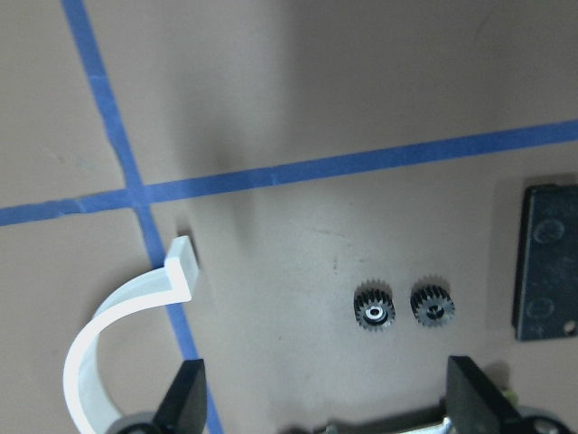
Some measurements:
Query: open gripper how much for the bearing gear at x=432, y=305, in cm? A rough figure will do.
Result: About 2 cm
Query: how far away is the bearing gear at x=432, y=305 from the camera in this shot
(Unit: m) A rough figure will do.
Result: About 0.22 m
